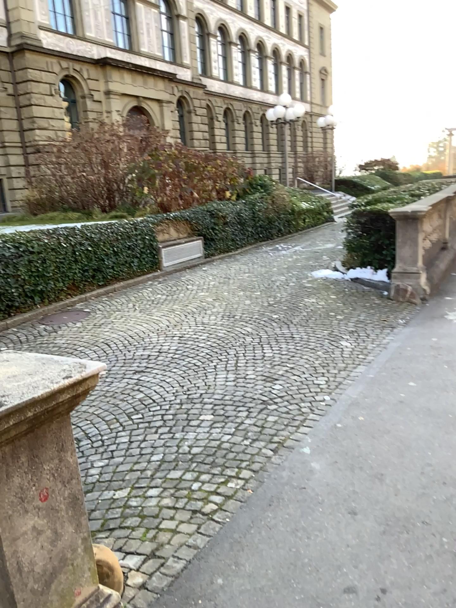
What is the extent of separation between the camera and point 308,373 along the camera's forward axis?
463 centimetres

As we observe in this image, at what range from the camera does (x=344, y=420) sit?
11.9 ft

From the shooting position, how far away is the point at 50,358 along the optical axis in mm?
1702

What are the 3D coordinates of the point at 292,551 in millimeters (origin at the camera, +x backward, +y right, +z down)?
(-2303, 300, 1167)

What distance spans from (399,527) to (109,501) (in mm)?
1549

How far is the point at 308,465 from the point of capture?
3.03m

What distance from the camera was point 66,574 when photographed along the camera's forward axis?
1.73 meters

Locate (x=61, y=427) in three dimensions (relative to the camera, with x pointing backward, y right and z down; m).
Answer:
(-1.68, -0.55, 0.44)

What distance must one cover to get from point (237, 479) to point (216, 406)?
1.20m

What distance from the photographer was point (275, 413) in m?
3.85

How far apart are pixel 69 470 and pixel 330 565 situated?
4.15 feet

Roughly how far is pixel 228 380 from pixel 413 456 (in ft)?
6.48

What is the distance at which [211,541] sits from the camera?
240 cm

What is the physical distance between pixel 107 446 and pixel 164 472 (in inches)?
26.6

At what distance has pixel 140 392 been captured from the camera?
4.64 m

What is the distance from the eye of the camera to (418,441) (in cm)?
324

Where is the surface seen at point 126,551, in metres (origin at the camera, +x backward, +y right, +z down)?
(-2.35, -0.47, 1.19)
